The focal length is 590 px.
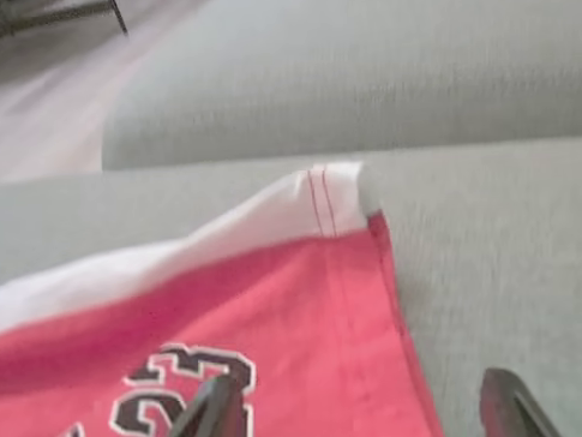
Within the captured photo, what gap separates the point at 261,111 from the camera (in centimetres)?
51.0

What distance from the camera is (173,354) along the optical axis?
0.156m

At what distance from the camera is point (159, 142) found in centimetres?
54.5

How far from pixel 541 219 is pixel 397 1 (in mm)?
377

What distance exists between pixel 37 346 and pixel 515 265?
0.500 ft

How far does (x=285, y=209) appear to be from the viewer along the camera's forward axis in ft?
0.628

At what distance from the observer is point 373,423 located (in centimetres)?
13.0

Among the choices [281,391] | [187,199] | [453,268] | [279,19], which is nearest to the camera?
[281,391]

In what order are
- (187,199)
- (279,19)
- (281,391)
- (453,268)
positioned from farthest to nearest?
(279,19) → (187,199) → (453,268) → (281,391)

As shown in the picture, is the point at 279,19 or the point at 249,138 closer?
the point at 249,138

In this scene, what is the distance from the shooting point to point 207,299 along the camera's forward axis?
182mm

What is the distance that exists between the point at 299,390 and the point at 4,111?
6.431 feet

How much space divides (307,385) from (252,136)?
382 millimetres

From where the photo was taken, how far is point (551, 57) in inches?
17.30

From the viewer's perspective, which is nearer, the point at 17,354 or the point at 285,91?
the point at 17,354

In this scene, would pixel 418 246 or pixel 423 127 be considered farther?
pixel 423 127

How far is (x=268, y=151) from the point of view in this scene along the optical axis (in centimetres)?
50.7

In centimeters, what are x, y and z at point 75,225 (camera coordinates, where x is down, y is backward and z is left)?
(0.5, -30.4, 10.4)

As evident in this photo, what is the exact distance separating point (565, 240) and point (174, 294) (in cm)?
13.1

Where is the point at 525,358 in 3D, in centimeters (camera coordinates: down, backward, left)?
(3.8, -15.4, -6.4)

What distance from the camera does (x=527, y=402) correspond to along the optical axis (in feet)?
0.289

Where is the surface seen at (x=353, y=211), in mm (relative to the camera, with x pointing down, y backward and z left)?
(-2, -190, -20)

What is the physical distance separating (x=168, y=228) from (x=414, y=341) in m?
0.142
